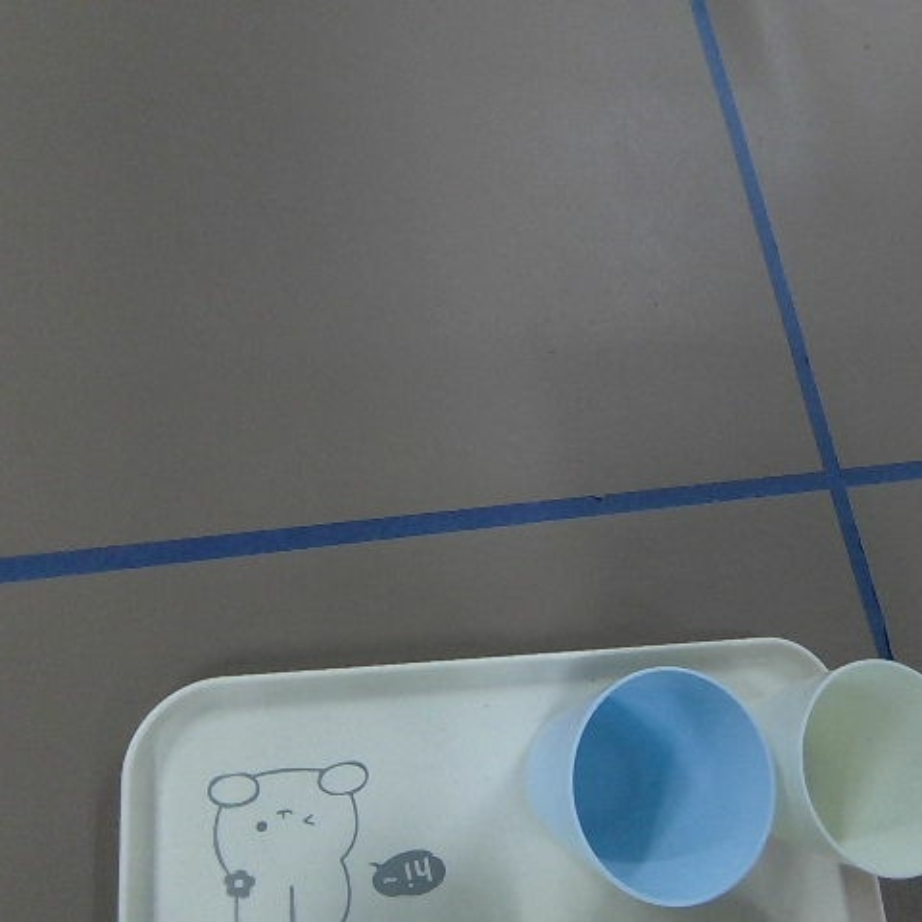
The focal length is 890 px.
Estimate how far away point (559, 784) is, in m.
0.303
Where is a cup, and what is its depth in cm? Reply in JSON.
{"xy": [873, 750], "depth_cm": 37.1}
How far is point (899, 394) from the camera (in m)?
0.494
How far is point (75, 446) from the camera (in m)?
0.364
